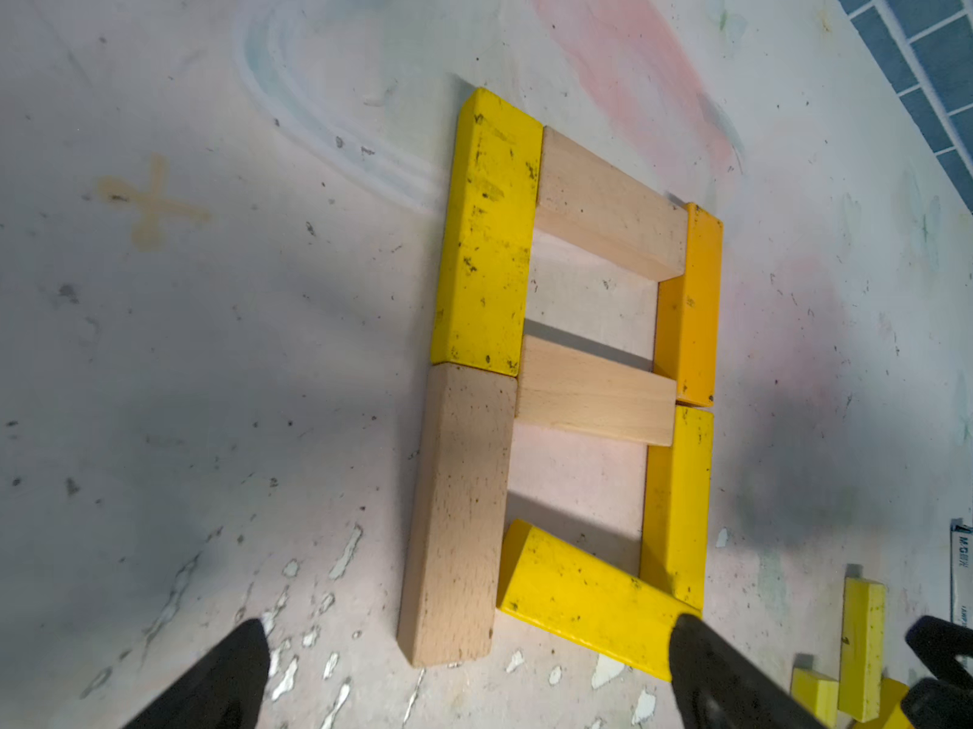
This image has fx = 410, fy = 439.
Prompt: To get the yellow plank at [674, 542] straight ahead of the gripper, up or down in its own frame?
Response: down

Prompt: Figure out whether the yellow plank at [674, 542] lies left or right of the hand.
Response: right

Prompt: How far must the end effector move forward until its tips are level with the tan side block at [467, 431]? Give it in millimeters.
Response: 52 mm

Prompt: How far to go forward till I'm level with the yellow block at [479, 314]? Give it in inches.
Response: 2.9 in

